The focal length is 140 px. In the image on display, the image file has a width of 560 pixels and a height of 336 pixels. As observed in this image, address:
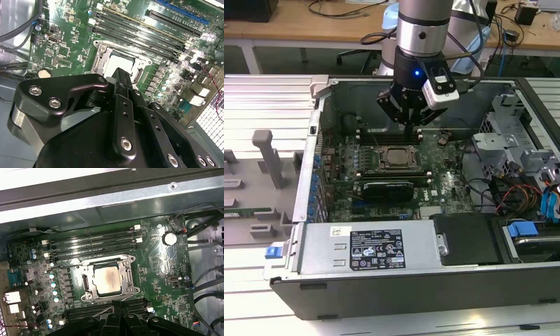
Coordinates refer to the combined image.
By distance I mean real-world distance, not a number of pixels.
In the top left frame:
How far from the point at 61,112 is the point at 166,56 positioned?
21.1 centimetres

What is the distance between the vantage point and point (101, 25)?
20.7 cm

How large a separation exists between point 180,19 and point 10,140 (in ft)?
0.937

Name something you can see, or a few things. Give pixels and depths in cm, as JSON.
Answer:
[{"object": "cpu", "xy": [117, 63], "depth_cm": 22.9}]

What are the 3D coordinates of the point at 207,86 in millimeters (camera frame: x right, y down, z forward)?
(169, 6, 242)

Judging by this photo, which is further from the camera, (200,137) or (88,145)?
(200,137)

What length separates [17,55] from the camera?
240 mm

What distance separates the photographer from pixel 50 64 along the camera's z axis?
9.19 inches

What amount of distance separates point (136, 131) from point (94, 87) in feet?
0.138

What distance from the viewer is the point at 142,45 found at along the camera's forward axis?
22.4 centimetres

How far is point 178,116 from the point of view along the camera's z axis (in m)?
0.277

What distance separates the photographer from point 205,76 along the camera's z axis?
0.241m

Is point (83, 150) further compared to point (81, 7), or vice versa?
point (81, 7)

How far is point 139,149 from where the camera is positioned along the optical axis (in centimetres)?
7.2

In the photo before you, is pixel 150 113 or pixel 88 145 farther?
pixel 150 113

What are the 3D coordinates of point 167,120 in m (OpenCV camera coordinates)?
(0.042, 0.028, 0.103)

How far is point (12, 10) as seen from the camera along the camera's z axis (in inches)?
8.17

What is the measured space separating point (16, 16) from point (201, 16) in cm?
27.1
